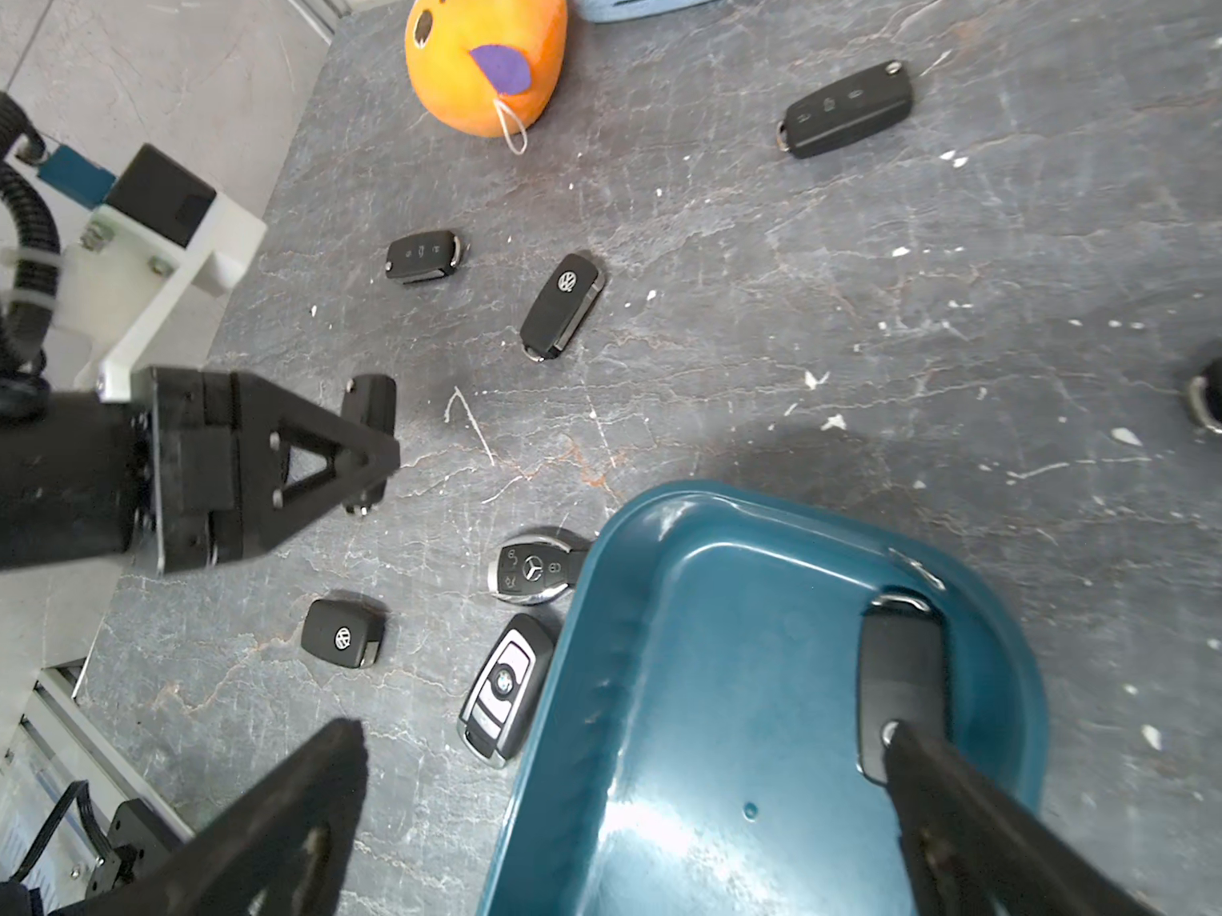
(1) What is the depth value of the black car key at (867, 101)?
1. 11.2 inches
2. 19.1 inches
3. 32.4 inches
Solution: 1
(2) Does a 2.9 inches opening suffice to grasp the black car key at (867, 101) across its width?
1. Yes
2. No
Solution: 1
